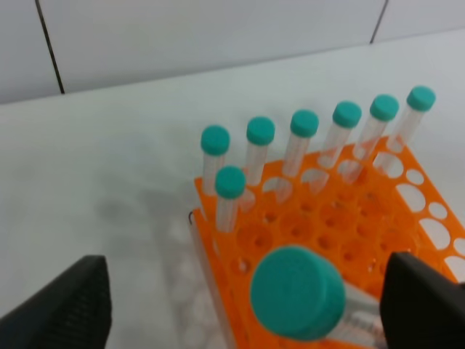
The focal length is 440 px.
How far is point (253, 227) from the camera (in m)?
0.359
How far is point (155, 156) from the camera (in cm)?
45.0
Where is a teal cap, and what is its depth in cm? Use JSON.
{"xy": [260, 127], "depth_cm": 32.4}
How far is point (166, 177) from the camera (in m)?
0.436
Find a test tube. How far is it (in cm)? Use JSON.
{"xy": [215, 136], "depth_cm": 31.4}
